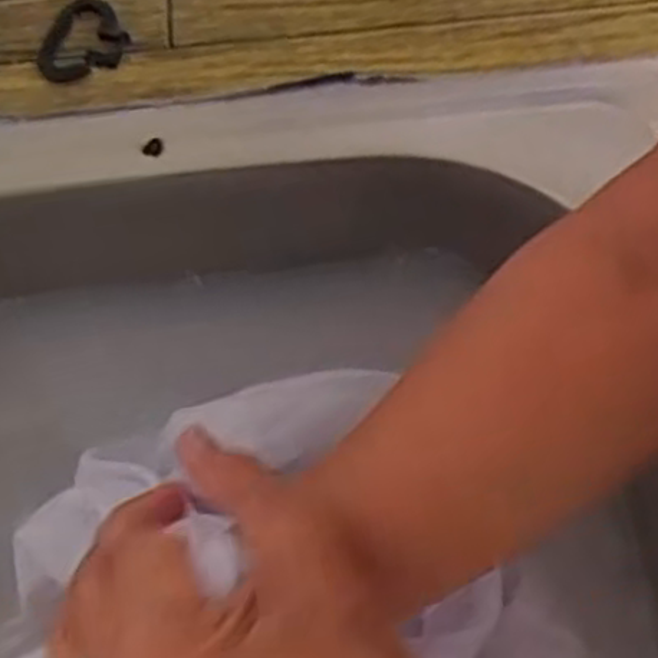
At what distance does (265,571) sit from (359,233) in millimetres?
201

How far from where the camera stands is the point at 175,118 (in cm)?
42.4

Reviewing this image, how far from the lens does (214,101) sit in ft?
1.395

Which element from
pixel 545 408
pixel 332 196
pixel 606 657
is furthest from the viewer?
pixel 332 196

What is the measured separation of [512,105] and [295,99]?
85mm

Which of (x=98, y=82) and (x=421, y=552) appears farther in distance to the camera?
(x=98, y=82)

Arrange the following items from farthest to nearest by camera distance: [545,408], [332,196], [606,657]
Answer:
[332,196]
[606,657]
[545,408]

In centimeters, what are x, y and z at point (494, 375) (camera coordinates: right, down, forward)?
(5.2, 1.5, 33.5)

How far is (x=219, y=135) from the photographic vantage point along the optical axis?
422 mm

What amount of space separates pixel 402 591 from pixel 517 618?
87 millimetres

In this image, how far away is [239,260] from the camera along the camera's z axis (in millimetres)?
479

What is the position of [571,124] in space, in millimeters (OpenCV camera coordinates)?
(94, -79, 421)

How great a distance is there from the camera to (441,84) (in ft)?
1.403

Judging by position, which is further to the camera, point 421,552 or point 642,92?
point 642,92

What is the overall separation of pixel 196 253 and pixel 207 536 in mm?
184

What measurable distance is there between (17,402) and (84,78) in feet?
0.469

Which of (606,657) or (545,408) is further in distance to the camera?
(606,657)

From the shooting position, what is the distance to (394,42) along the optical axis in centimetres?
44.2

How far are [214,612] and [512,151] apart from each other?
224 mm

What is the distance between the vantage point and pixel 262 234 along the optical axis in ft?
1.523

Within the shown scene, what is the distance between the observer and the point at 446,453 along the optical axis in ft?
1.107

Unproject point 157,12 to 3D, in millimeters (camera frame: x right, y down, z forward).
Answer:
(-72, -132, 449)

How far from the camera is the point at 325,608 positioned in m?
0.292
